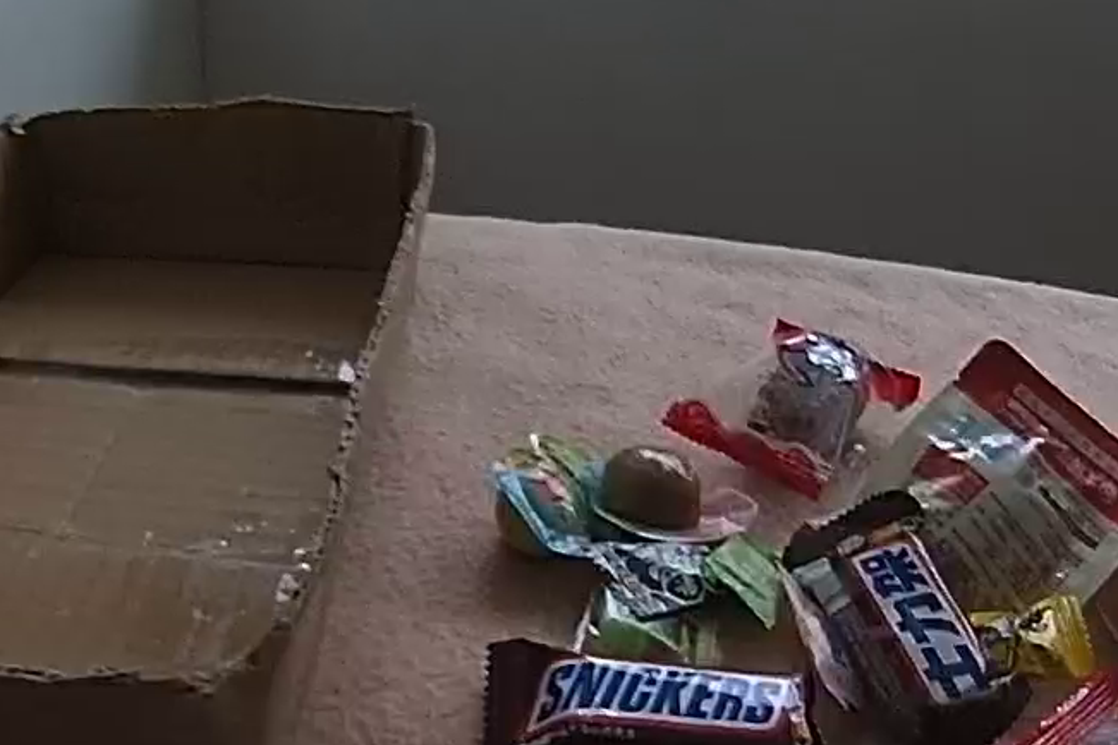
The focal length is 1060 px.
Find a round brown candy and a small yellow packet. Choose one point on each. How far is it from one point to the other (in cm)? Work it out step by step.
Round brown candy: at (651, 486), depth ~ 29.5 cm
Small yellow packet: at (1034, 641), depth ~ 26.5 cm
Gap across the image ~ 11.2 cm
Depth gap = 29.5 - 26.5 = 3.0 cm
Total distance = sqrt(gap across the image**2 + depth gap**2) = sqrt(11.2**2 + 3.0**2) = 11.6 cm
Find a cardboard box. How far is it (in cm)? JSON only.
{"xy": [47, 469], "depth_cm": 29.1}
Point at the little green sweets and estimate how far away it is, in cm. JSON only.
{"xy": [648, 598], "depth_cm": 27.6}
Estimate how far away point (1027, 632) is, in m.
0.267
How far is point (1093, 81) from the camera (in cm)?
78.4
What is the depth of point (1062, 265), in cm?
90.4
